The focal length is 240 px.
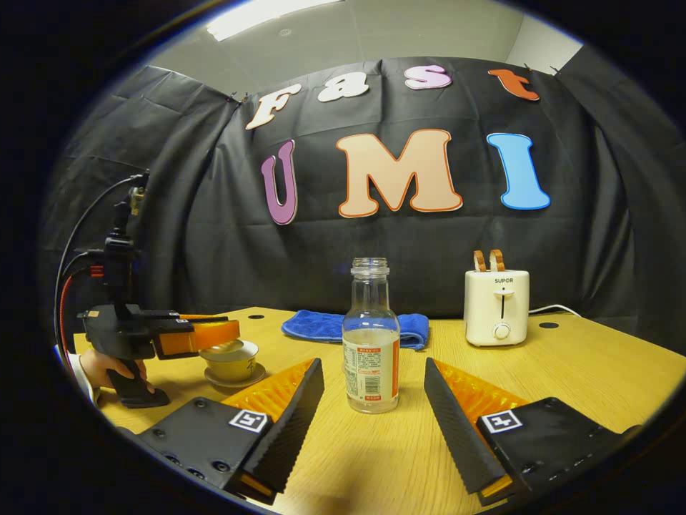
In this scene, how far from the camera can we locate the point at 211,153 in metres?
1.008

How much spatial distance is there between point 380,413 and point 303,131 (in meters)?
1.019

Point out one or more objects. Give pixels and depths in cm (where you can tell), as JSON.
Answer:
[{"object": "tabletop", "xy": [586, 373]}, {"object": "teacup", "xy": [230, 365], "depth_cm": 23.7}]

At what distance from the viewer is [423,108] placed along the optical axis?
607 mm

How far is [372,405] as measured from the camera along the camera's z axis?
0.196m

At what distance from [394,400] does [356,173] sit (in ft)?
2.242

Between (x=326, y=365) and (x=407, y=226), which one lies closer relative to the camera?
(x=326, y=365)

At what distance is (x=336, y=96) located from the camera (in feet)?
2.559

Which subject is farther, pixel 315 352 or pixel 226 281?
pixel 226 281

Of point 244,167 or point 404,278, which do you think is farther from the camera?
point 244,167

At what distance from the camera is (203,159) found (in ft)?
3.167

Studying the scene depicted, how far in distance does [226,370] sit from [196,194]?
3.708 feet

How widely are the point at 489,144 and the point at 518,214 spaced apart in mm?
273

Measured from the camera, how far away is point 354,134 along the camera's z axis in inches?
27.65

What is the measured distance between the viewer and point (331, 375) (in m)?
0.306

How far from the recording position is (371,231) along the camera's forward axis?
66.4 cm

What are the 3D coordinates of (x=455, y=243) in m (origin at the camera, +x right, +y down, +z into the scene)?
(0.303, -0.045, 0.560)

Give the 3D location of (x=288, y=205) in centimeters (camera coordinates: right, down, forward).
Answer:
(-19.7, -20.5, 76.7)
